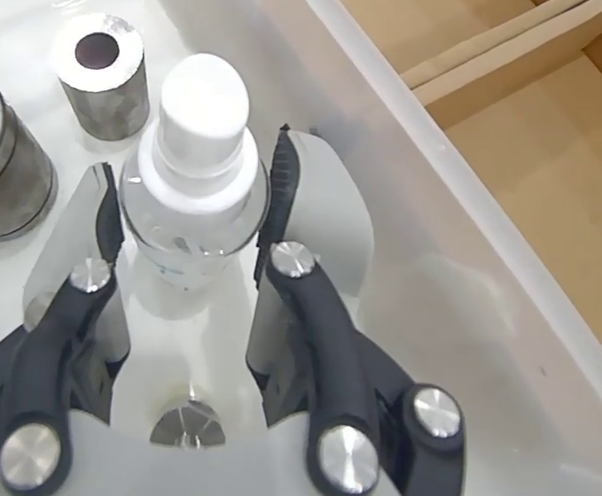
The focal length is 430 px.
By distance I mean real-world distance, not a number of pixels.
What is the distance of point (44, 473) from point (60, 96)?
0.189 metres

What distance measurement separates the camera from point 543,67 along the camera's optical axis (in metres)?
0.239

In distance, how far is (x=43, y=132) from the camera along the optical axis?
0.181 metres

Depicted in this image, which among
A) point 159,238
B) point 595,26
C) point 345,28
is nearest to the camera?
point 159,238

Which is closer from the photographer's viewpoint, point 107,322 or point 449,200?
point 107,322

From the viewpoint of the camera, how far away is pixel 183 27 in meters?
0.202

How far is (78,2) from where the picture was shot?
19.1 centimetres

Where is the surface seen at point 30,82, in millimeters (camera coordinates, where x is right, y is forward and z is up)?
(-137, 182, 81)

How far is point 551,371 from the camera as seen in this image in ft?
0.414

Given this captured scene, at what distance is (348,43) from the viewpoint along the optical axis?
4.75 inches

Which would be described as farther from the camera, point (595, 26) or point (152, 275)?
point (595, 26)

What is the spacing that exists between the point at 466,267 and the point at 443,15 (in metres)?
0.193

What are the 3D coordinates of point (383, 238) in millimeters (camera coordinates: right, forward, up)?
(27, 158, 3)

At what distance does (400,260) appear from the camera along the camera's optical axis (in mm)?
157

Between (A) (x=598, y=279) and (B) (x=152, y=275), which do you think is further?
(A) (x=598, y=279)

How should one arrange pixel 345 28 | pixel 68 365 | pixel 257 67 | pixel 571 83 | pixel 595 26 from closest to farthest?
1. pixel 68 365
2. pixel 345 28
3. pixel 257 67
4. pixel 595 26
5. pixel 571 83

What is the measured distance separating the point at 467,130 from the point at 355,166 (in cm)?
12.3

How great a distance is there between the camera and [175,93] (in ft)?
0.235

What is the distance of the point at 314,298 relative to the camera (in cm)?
8.8

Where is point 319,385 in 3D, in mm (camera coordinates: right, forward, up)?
(2, 74, -22)

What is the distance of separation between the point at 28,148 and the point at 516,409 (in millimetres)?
183

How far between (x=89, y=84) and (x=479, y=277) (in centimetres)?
14.6

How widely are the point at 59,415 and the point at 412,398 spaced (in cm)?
5.6
